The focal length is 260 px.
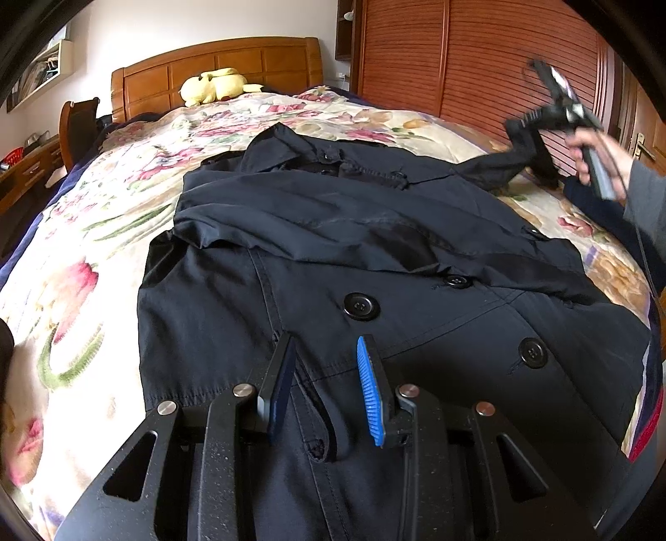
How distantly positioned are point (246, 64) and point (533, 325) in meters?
1.944

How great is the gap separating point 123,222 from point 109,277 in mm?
138

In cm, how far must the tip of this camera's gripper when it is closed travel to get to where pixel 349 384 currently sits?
3.3

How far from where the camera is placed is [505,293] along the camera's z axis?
0.638 ft

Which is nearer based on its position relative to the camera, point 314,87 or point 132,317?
point 132,317

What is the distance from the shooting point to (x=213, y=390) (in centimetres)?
13.3

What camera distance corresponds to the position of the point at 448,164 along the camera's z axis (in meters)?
0.434

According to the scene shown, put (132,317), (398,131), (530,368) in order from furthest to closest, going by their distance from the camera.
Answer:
(398,131)
(132,317)
(530,368)

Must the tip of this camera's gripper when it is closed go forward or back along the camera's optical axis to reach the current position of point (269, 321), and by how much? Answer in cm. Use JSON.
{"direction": "forward", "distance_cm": 4.7}

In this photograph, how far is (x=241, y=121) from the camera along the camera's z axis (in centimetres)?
85.6

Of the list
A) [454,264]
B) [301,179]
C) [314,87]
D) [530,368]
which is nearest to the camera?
[530,368]

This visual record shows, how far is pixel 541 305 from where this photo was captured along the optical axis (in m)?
0.179

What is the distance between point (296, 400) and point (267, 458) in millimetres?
39

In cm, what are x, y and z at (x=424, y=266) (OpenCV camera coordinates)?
(9.1, -1.2, 22.9)

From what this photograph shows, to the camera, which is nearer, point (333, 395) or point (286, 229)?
point (333, 395)

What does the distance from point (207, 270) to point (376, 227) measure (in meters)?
0.168

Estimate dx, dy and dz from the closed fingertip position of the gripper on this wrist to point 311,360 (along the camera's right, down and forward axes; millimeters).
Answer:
(-9, 16, 26)

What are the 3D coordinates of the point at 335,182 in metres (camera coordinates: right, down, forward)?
(0.012, -0.133, 0.339)

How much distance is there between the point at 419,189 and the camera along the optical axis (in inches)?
14.63

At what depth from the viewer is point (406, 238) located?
245 millimetres

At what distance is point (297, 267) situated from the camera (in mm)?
225

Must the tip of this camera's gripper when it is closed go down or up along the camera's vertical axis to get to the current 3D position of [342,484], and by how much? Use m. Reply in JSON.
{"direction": "down", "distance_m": 0.066}

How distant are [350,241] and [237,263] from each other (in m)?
0.104

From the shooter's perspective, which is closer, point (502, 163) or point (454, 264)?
point (454, 264)

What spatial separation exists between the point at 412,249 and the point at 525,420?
180mm

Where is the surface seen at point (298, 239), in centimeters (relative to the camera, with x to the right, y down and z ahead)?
(-2.5, -3.7, 23.1)

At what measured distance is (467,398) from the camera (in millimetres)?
128
